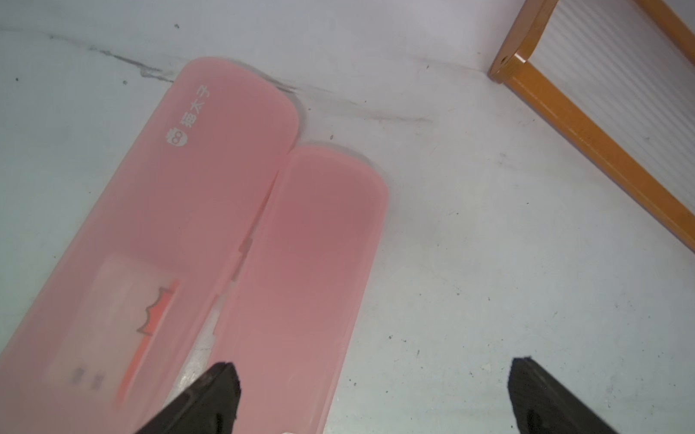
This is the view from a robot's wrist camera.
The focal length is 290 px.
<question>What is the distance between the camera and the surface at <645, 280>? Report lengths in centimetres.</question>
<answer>26.4 cm.</answer>
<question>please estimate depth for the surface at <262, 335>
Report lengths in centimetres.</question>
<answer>17.8 cm.</answer>
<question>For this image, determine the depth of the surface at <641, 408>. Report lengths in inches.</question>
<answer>9.9 in.</answer>
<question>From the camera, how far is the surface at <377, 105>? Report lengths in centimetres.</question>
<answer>21.4 cm.</answer>
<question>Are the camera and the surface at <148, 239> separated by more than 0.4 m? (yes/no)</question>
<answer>No.</answer>
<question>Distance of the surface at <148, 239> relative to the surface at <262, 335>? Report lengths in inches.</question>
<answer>3.2 in.</answer>
